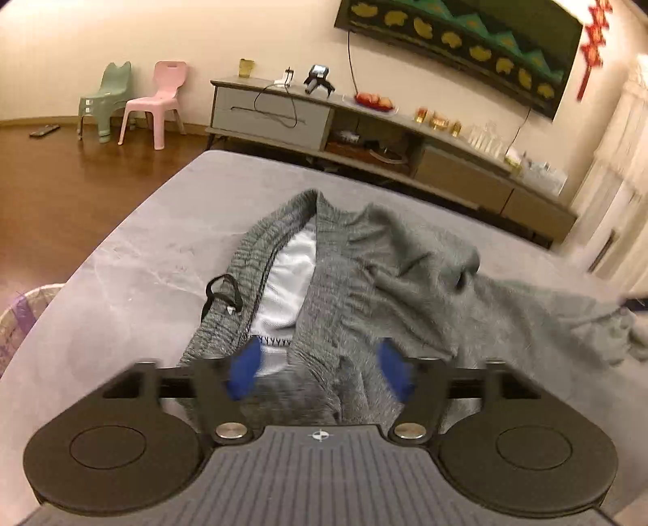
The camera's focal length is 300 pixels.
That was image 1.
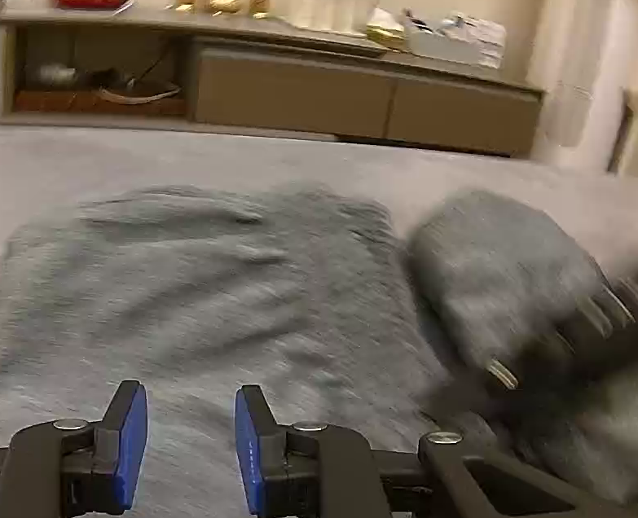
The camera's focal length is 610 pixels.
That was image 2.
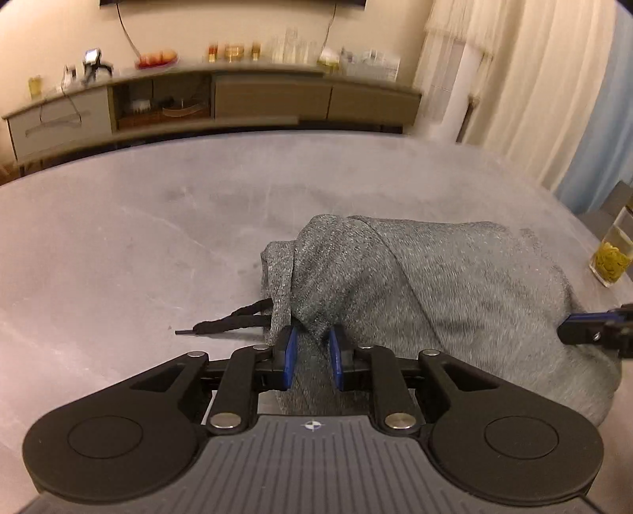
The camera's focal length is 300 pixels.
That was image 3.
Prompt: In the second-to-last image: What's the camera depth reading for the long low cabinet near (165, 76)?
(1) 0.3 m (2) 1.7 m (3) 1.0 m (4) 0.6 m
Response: (2)

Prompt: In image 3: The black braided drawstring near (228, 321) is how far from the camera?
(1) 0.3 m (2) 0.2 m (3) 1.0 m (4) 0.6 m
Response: (2)

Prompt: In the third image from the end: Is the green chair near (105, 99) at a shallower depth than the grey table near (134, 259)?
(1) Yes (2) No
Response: (2)

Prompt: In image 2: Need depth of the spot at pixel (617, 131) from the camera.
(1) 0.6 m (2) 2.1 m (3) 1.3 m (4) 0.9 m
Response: (2)

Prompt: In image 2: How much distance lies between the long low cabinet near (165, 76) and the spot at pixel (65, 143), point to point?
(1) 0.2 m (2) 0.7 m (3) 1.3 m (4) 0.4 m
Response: (3)

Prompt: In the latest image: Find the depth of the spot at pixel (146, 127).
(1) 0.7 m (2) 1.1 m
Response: (2)

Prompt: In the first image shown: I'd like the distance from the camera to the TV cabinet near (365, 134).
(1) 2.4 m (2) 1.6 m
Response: (2)

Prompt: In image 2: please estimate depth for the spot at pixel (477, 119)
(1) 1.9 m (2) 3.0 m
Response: (1)

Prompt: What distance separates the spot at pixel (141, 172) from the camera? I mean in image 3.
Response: 0.3 m

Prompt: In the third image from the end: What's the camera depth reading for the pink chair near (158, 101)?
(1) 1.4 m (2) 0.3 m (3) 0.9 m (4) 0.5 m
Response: (1)

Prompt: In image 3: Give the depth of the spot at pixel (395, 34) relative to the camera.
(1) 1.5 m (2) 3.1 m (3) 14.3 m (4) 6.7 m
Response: (1)

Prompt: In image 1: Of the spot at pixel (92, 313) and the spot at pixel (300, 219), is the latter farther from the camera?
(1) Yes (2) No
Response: (1)

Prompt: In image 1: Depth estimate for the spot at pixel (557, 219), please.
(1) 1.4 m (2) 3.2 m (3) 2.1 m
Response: (1)

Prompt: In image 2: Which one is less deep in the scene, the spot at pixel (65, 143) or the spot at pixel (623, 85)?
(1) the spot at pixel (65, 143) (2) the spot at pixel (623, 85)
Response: (1)

